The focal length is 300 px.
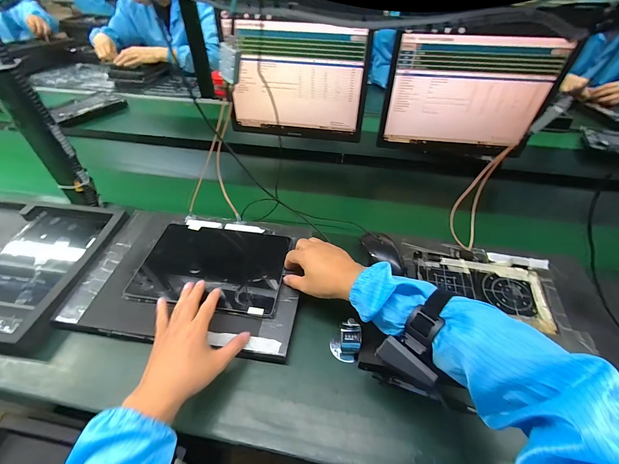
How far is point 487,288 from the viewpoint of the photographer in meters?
0.503

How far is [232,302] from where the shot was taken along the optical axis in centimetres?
47.0

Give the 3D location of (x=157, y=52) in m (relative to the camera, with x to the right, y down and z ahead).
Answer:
(-0.616, -0.727, 1.196)

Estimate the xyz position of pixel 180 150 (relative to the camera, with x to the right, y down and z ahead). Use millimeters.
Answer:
(-466, -294, 1063)

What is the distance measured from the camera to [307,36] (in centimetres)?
66.2

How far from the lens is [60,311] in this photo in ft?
1.568

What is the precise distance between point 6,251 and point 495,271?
91.2 cm

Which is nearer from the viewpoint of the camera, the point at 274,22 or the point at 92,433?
the point at 92,433

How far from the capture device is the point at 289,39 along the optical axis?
0.670m

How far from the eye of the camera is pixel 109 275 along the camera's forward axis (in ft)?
1.730

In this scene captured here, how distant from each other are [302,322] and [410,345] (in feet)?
0.632

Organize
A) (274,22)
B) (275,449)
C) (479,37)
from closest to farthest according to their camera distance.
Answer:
(275,449), (479,37), (274,22)

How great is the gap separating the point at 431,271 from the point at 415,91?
1.400 feet

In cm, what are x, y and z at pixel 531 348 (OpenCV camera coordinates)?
(20.0, 10.5, 26.7)

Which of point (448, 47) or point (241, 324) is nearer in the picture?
point (241, 324)

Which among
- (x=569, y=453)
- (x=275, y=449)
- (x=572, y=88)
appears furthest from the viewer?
(x=572, y=88)

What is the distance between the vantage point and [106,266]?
53.6cm

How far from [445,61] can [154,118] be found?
3.219ft

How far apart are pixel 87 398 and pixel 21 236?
37.5cm

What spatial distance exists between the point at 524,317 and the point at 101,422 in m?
0.582

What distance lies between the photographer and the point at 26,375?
1.436 feet

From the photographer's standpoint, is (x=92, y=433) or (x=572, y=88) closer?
(x=92, y=433)

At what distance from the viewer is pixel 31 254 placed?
0.563 metres
